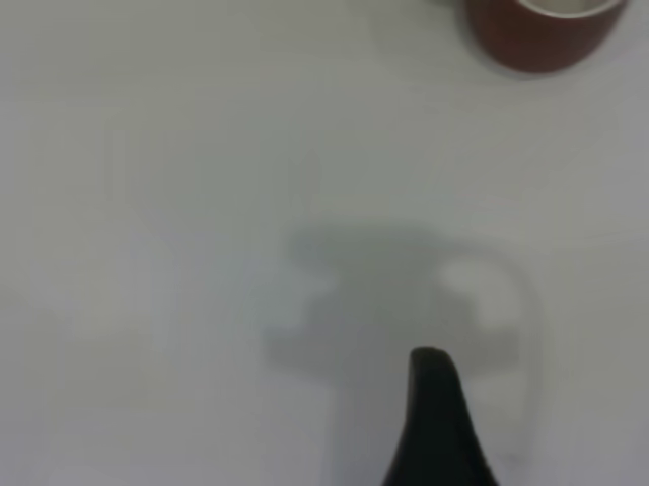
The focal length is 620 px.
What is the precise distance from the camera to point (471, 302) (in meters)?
0.42

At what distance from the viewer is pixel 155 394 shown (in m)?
0.44

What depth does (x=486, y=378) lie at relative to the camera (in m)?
0.41

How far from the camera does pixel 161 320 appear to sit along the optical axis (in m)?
0.44

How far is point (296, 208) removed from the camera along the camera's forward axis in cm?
43.3

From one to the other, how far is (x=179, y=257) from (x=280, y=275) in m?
0.07

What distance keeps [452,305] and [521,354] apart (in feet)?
0.18

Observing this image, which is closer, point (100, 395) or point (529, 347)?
point (529, 347)

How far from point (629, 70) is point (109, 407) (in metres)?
0.42

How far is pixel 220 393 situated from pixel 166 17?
27.1cm

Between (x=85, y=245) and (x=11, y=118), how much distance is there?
0.11m

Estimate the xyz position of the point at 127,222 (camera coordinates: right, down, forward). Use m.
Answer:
(-0.146, -0.020, 0.448)

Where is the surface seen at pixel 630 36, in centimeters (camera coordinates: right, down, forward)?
(19.5, -14.0, 40.9)

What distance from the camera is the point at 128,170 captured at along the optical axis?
44.8 cm

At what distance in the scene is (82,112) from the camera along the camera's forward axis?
0.45 metres

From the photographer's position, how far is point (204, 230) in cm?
44.0

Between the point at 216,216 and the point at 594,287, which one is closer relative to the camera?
the point at 594,287

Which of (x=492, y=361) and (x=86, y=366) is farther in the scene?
(x=86, y=366)

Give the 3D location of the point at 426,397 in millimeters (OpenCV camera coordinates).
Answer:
(16, 25, 104)

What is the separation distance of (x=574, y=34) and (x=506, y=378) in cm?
21.6

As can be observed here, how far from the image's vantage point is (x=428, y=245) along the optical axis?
16.57 inches
